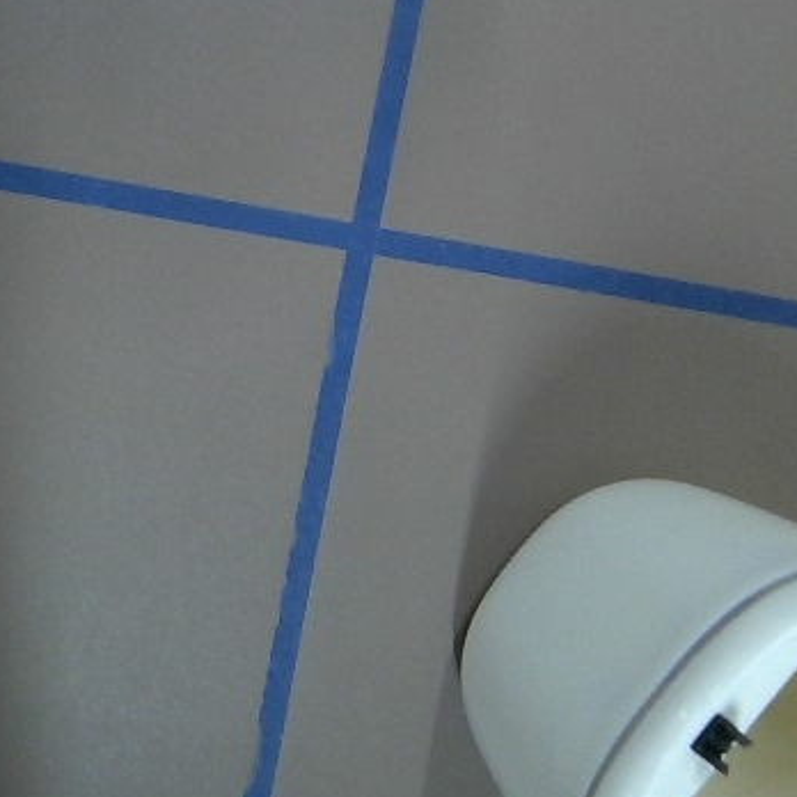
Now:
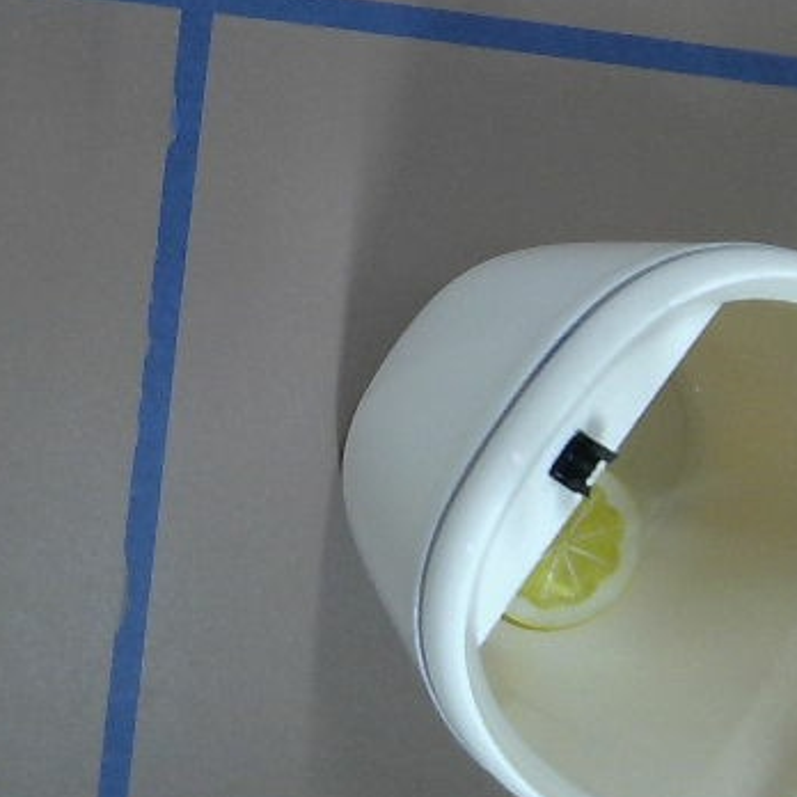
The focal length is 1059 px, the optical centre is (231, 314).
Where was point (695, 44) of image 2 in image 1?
[792, 301]
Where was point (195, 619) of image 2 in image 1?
[317, 784]
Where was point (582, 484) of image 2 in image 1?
[717, 758]
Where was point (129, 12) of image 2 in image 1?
[301, 250]
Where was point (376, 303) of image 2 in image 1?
[498, 513]
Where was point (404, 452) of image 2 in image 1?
[543, 685]
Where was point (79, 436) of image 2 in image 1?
[227, 616]
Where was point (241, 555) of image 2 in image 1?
[362, 729]
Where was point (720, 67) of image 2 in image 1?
out of view
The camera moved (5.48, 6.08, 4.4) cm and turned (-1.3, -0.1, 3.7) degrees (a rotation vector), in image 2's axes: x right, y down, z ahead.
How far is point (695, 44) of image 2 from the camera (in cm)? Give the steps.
Match in image 1: (792, 301)
Lens distortion: small
With the camera's turn undone = (792, 301) rotated by (1.3, 0.1, -3.7) degrees = (792, 241)
Parallax in y = 241 − 44 = 197 px
Pixels from centre = 241 − 314 = -73 px
Depth = (focal length × move down − pixels from centre × move ahead) ÷ parallax = (1059 × 6.08 − (-73) × 4.4) ÷ 197 = (6438.72 − (-321.2)) ÷ 197 = 6759.92 ÷ 197 = 34.3 cm
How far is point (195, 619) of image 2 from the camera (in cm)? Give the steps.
Match in image 1: (317, 784)
Lens distortion: small
With the camera's turn undone = (317, 784) rotated by (1.3, 0.1, -3.7) degrees = (347, 749)
Parallax in x = 347 − 195 = 152 px
Pixels from centre = 347 − 231 = 116 px
Depth = (focal length × move right − pixels from centre × move ahead) ÷ parallax = (1059 × 5.48 − 116 × 4.4) ÷ 152 = (5803.32 − 510.4) ÷ 152 = 5292.92 ÷ 152 = 34.8 cm
